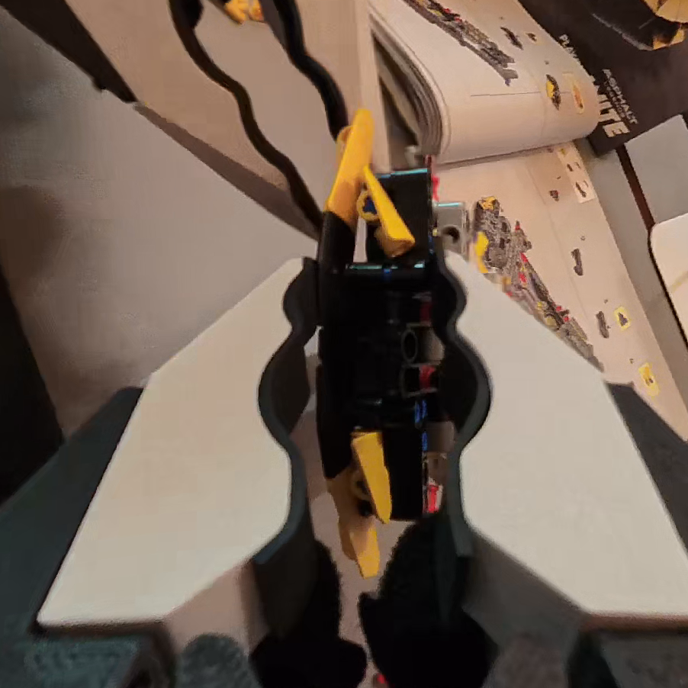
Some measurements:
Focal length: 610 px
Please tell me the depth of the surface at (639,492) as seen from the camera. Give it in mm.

Maybe 75 millimeters.

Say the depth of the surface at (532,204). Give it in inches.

16.8 inches or so.

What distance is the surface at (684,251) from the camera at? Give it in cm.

Roughly 55.3 centimeters from the viewpoint.

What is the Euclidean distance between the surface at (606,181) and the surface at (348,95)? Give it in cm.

Somewhere around 41.4 centimeters.

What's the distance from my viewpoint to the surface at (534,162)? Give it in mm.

Estimated at 440 millimeters.

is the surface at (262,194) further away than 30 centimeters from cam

No

